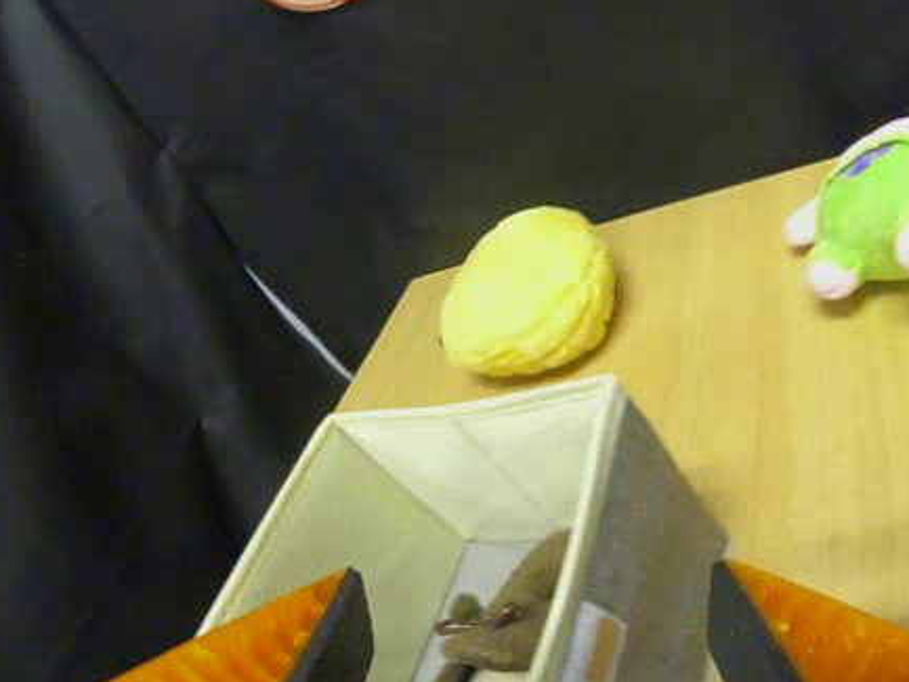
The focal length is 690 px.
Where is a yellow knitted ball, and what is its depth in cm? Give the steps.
Location: (525, 311)
Edge pixels: (448, 291), (614, 291)
Size in the image = 614 − 448 = 166 px
Real size ≈ 13.9 cm
Distance = focal length × real size / size in the image = 690 × 13.9 / 166 = 57.8 cm
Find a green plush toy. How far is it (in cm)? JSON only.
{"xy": [899, 217], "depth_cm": 37.7}
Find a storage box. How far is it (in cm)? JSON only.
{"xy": [423, 489], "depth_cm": 39.4}
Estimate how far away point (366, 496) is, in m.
0.37
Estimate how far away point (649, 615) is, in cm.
25.4
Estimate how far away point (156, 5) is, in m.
0.76
